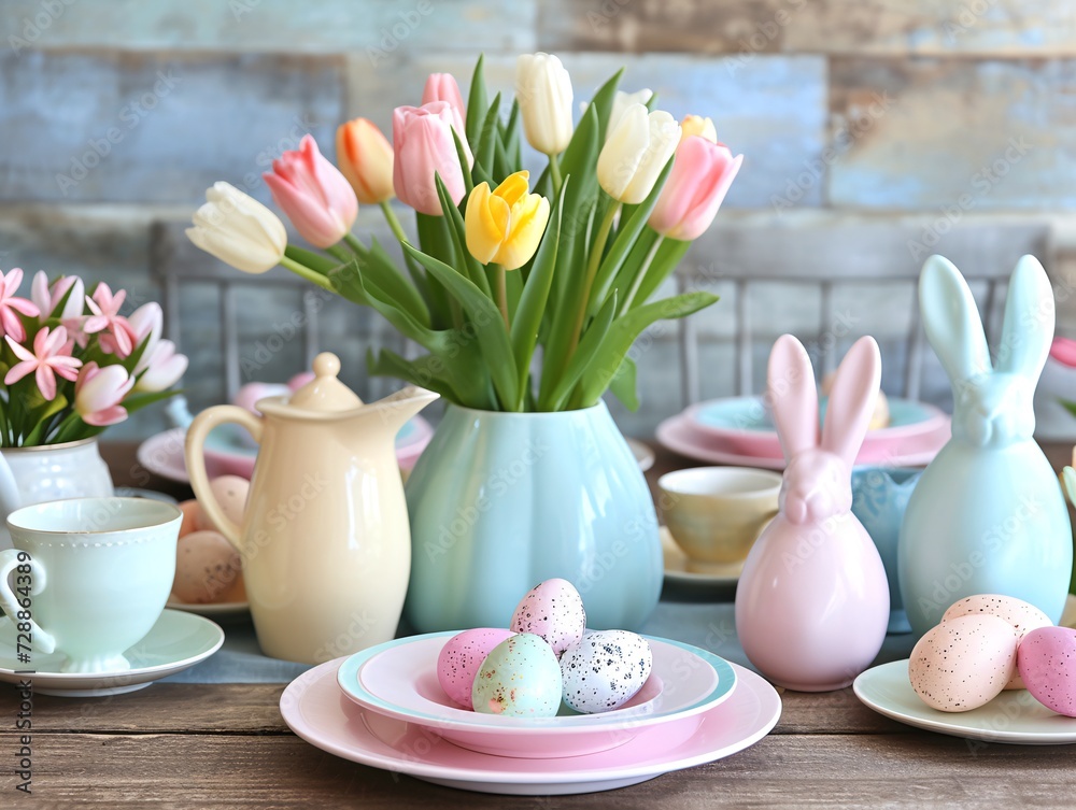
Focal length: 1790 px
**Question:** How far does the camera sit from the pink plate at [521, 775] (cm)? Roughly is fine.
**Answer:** 89 cm.

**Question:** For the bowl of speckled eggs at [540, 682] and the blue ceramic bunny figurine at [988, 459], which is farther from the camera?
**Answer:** The blue ceramic bunny figurine.

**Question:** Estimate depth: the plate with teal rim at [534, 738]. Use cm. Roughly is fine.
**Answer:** 90 cm.

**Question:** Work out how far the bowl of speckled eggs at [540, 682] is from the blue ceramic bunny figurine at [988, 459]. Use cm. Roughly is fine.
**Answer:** 32 cm.

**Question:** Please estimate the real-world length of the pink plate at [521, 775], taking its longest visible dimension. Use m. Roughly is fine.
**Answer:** 0.24 m.

